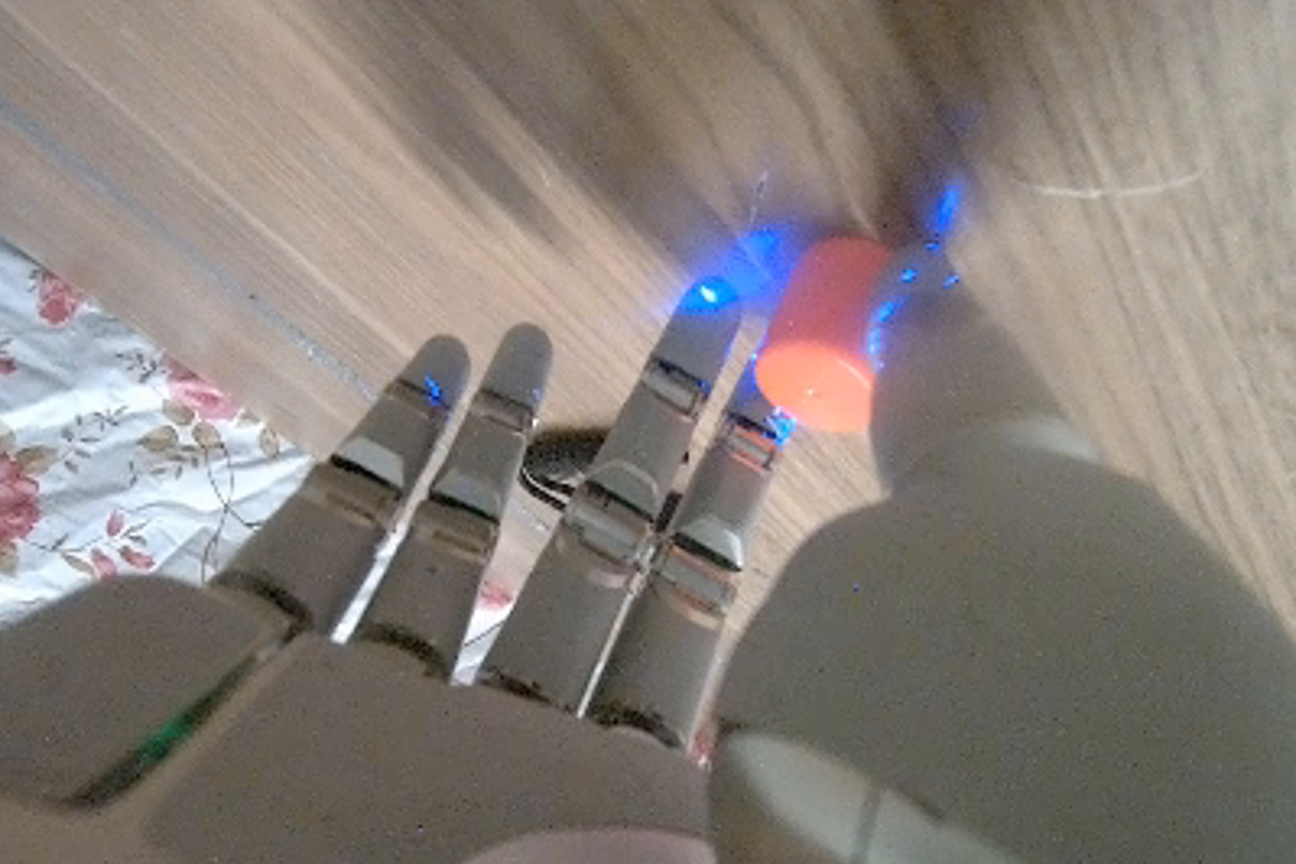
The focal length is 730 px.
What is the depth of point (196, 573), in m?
0.556
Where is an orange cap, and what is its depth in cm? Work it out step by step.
Pixel: (816, 375)
Opposite edges: (808, 428), (834, 238)
Size in the image = sqrt((834 - 808)**2 + (428 - 238)**2) = 192 px
Real size ~ 3.3 cm
Depth = focal length * real size / size in the image = 730 * 3.3 / 192 = 12.5 cm
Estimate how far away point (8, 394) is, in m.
0.496
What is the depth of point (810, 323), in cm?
12.3
